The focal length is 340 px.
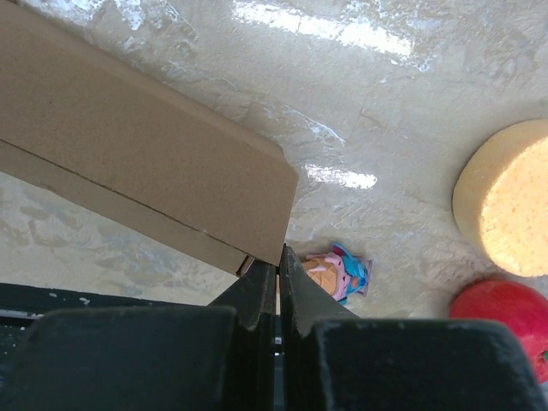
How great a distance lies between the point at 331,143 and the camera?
237mm

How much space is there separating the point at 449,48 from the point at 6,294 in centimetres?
38.2

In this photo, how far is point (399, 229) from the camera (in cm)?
26.8

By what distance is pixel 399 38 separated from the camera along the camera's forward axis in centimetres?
21.3

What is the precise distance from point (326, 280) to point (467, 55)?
17.8cm

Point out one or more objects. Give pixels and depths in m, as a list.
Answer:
- box [129,145]: 0.123 m

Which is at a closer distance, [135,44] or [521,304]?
[135,44]

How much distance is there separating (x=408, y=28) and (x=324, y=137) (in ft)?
0.278

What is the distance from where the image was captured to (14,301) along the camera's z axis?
0.276 m

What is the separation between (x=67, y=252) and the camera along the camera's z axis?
10.21 inches

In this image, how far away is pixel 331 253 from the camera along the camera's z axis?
259 millimetres

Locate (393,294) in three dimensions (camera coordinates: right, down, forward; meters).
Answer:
(0.098, 0.073, 0.293)

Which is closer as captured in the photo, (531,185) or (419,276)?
(531,185)

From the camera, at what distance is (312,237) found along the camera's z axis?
266 mm

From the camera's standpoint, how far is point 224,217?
0.122 metres

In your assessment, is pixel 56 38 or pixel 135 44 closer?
pixel 56 38

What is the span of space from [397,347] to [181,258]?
0.253m

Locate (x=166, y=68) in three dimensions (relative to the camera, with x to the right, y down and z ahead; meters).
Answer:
(-0.073, -0.090, 0.213)
